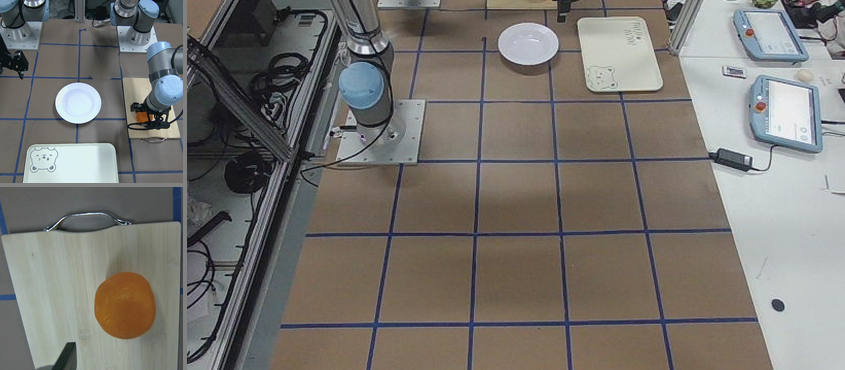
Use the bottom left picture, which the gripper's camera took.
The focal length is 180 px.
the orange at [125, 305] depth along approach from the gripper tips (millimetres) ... 26
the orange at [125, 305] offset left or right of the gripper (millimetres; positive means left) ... 3
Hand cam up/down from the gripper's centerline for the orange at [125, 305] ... up
